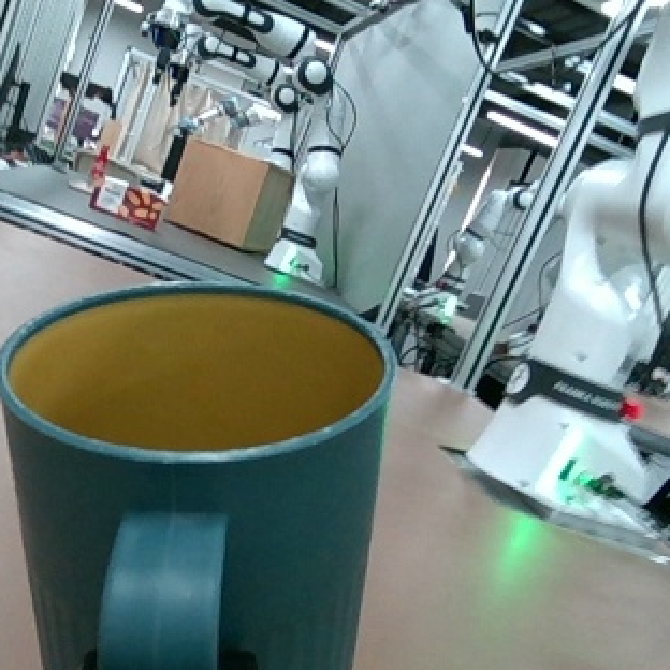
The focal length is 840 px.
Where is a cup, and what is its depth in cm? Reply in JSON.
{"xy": [196, 424], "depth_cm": 20.8}
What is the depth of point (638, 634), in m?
0.623
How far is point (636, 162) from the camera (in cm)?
87.1
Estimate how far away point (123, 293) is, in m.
0.192
